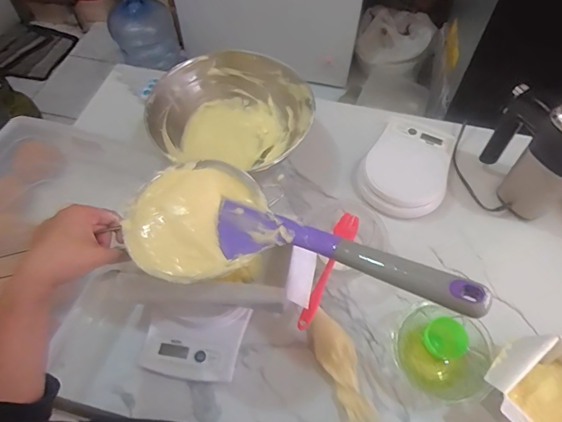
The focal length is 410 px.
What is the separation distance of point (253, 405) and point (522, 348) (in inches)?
12.75

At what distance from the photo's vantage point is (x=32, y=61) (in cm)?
202.3

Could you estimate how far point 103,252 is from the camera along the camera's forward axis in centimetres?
40.0

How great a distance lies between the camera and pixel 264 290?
0.471m

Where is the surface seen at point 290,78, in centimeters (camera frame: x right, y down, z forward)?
(1.7, -22.9, 70.6)

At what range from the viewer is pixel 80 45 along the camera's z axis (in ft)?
6.824

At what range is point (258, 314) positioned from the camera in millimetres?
555

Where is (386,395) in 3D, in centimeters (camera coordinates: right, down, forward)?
(13.2, 23.0, 50.9)

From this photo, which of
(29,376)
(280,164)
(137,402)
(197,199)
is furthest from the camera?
(280,164)

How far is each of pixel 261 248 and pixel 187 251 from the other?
0.250 ft

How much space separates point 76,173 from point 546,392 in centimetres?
70.7

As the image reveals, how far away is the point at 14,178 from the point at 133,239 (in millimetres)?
325

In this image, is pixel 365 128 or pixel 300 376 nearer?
pixel 300 376

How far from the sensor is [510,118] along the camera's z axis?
617 millimetres

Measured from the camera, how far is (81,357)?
0.531 meters

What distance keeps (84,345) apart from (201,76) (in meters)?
0.471

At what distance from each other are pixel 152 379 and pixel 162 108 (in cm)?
41.7

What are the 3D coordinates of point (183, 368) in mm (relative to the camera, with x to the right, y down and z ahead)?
(-123, 198, 515)

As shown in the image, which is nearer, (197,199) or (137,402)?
(197,199)

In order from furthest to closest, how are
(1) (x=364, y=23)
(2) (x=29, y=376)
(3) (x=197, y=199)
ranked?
1. (1) (x=364, y=23)
2. (3) (x=197, y=199)
3. (2) (x=29, y=376)

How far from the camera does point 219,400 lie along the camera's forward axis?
1.633 ft

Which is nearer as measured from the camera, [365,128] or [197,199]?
[197,199]

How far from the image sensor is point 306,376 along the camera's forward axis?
1.711 ft
